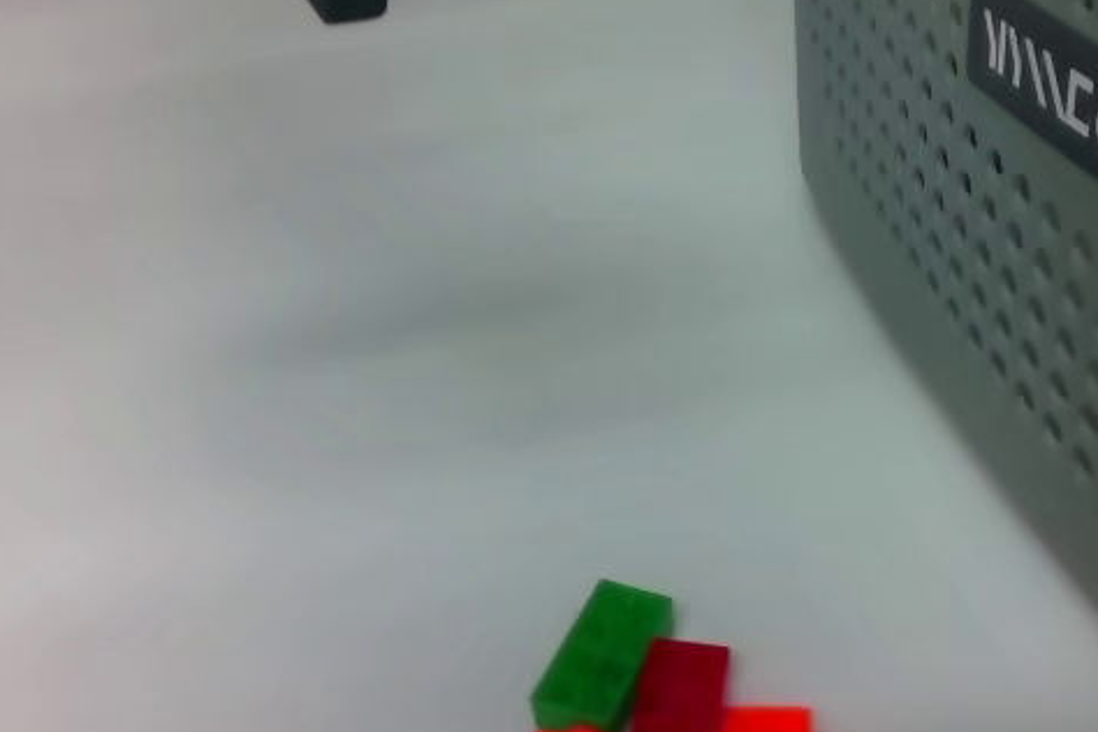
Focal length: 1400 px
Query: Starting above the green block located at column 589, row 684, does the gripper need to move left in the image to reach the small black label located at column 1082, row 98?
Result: No
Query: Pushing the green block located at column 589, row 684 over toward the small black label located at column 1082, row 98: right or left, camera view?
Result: Right
